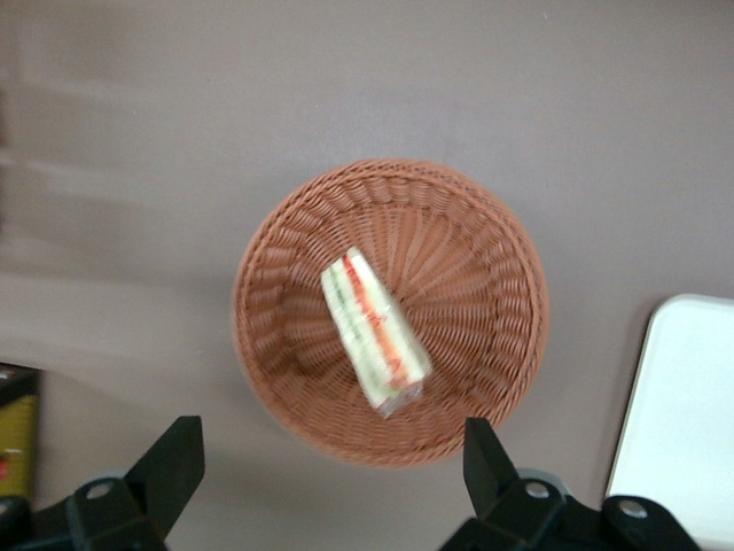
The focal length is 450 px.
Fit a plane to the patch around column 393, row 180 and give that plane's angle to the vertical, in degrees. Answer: 29
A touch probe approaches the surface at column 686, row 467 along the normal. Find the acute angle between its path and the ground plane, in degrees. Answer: 90
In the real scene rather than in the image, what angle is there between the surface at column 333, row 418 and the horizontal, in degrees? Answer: 54
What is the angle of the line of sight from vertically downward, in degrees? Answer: 8
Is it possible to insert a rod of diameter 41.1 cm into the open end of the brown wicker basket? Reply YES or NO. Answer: NO
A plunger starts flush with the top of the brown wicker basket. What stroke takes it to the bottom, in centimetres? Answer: 4.5
